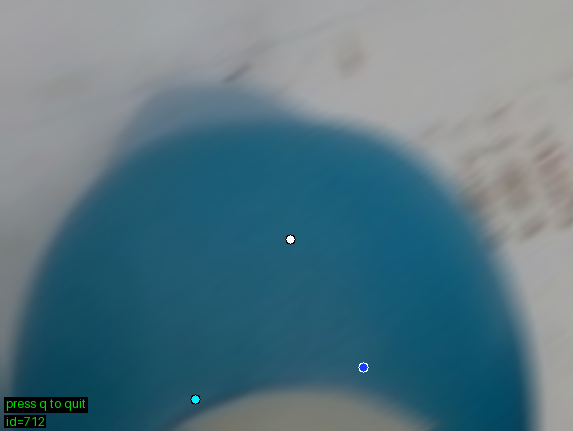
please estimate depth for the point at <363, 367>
6.5 centimetres

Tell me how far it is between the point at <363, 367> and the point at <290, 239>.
1.3 centimetres

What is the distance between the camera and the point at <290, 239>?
7.0 centimetres

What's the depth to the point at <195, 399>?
6.2 centimetres

